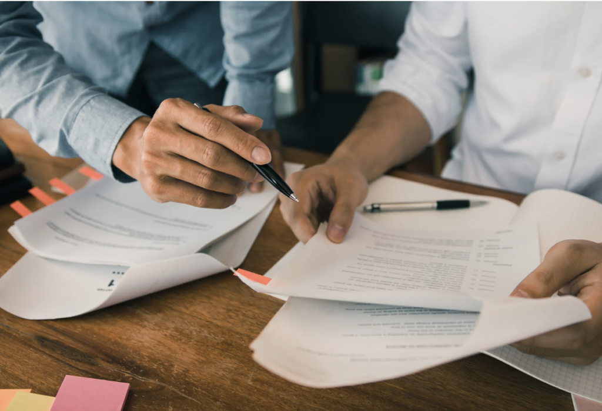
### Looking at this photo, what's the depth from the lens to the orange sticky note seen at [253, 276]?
46.7 cm.

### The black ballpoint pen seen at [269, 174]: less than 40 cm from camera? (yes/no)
No.

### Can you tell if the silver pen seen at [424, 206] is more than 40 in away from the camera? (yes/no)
No.

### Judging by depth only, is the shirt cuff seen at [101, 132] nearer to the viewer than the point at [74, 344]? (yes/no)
No.

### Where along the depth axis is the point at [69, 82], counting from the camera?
60.6 cm.

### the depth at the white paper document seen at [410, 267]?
51.1 cm.

